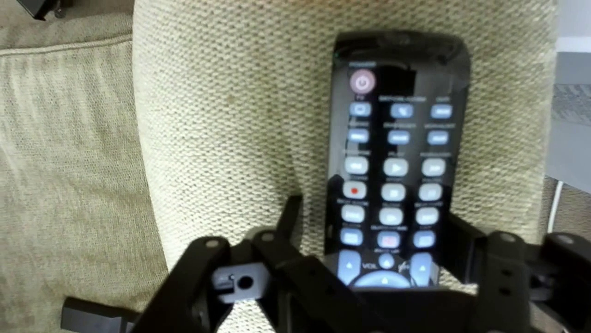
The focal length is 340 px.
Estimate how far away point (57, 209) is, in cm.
47.1
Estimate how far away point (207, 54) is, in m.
0.16
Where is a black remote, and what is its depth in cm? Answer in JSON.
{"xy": [401, 70], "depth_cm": 11.8}
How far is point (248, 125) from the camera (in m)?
0.16
